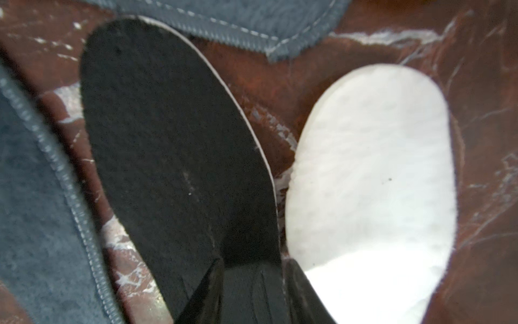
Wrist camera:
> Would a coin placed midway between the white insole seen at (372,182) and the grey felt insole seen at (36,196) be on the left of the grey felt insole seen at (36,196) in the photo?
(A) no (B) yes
(A) no
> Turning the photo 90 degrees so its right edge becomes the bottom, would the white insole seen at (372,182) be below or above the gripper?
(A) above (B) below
(B) below
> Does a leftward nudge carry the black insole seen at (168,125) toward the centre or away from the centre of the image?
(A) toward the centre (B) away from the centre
(B) away from the centre
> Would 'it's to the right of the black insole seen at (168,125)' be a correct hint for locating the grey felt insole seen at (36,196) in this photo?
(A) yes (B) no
(B) no
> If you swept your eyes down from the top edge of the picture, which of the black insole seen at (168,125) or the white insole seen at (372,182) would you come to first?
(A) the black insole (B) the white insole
(A) the black insole
